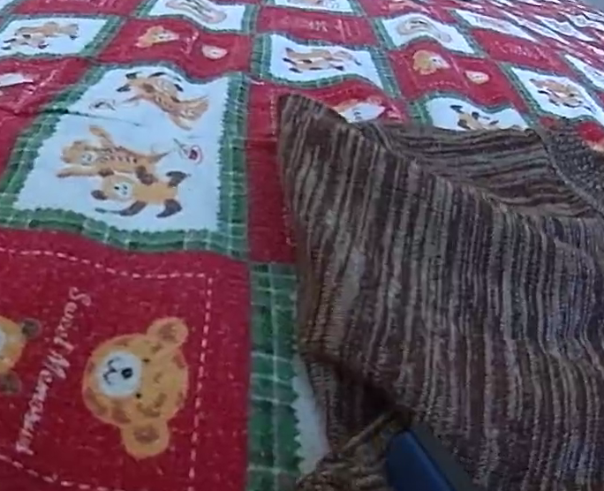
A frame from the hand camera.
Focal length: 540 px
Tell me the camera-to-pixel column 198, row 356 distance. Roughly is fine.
13 cm
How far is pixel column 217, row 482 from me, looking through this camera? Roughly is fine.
11 cm
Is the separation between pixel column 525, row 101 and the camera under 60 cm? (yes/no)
yes
